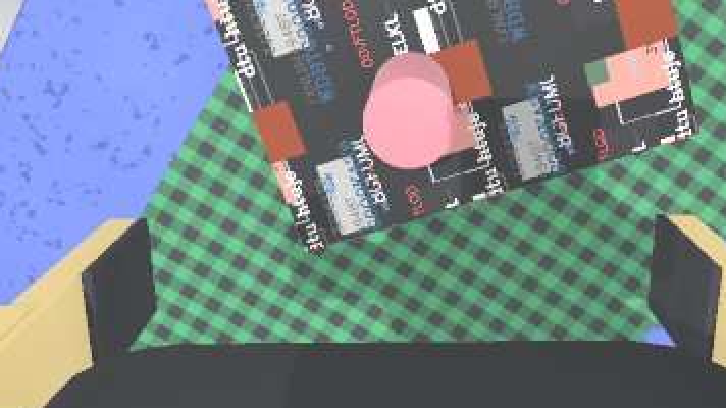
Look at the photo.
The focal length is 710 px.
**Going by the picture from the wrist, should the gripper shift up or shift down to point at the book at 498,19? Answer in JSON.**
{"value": "up"}

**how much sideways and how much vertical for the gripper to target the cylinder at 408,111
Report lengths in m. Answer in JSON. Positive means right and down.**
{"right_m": 0.002, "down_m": -0.009}

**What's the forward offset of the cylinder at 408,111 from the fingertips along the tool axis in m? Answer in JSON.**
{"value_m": 0.109}

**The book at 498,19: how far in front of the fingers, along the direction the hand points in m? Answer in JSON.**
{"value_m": 0.168}

